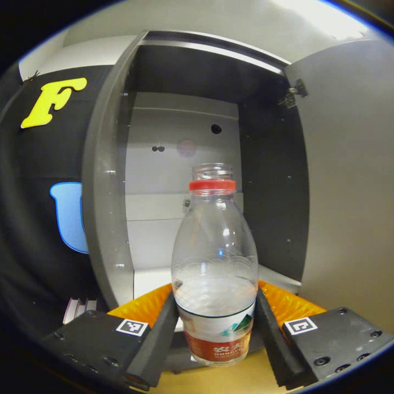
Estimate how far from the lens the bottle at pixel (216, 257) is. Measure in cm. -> 9.2 cm
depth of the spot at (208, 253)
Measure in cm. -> 9.3 cm
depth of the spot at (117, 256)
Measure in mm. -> 246 mm
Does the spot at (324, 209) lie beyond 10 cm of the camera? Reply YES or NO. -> YES
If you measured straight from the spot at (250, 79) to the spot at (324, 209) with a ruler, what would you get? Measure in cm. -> 41.6 cm
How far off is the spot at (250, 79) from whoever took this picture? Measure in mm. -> 359 mm
